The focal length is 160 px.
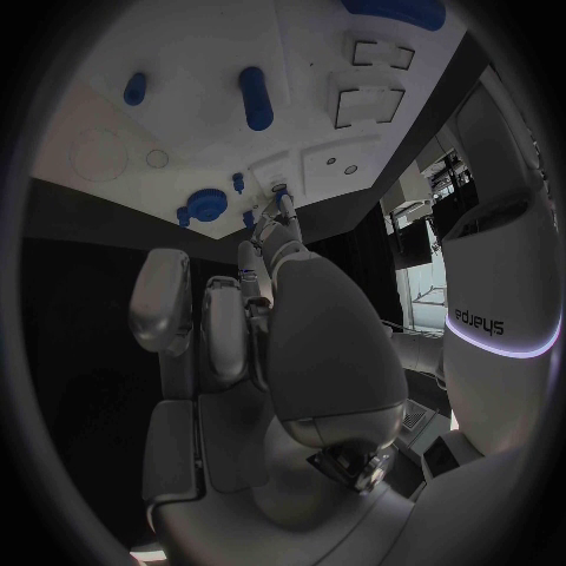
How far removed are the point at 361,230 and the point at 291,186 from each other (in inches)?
55.07

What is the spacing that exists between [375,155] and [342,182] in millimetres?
73

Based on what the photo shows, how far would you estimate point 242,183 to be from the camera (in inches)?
7.19

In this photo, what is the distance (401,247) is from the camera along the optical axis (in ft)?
4.060

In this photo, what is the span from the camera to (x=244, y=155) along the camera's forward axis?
0.503ft

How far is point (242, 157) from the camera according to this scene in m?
0.155

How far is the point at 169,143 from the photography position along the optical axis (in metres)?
0.090

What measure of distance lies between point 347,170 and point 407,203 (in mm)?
1386

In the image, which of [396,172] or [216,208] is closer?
[216,208]

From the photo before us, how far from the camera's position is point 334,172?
8.38 inches

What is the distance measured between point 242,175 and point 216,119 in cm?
9.4

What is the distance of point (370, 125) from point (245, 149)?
5.89 inches

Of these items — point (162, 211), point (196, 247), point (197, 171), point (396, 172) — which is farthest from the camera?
point (196, 247)

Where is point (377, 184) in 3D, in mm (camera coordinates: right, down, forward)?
(225, -179, 291)

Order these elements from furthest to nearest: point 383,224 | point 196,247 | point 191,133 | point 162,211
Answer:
point 383,224
point 196,247
point 162,211
point 191,133

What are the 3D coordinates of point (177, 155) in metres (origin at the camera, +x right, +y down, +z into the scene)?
(-0.089, -0.090, 0.104)

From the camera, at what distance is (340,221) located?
508 mm

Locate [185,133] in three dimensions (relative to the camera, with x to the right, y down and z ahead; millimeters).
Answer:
(-74, -94, 90)

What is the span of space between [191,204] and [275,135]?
13.0 cm

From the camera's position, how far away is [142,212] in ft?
0.550

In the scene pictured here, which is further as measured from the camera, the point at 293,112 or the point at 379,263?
the point at 379,263

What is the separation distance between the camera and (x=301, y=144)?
0.515ft

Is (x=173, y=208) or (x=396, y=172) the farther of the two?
(x=396, y=172)
